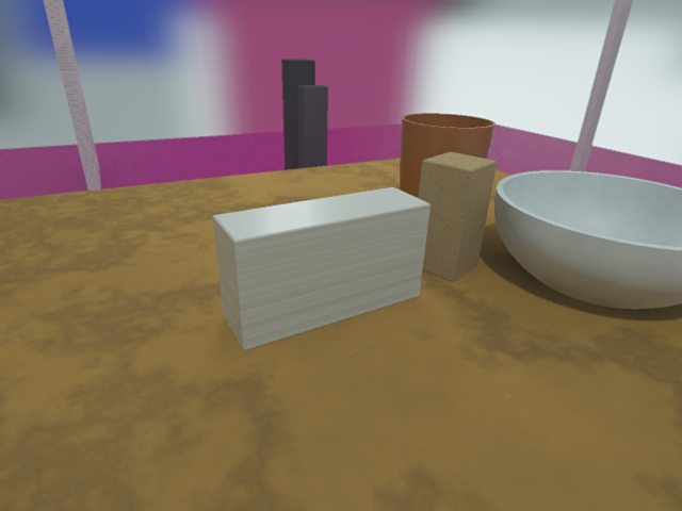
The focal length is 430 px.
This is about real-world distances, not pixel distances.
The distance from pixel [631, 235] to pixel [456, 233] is 16.3 cm.
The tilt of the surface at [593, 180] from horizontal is 87 deg.
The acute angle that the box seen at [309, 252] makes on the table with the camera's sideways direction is 30 deg.
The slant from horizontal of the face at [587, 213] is 59 deg.
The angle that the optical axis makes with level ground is 26 deg.
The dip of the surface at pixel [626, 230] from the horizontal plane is 51 deg.
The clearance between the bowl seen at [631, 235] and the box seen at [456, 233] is 0.5 cm.
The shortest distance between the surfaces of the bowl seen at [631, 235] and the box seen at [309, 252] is 6.0 cm.
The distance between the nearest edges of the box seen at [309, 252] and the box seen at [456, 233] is 2.3 cm.
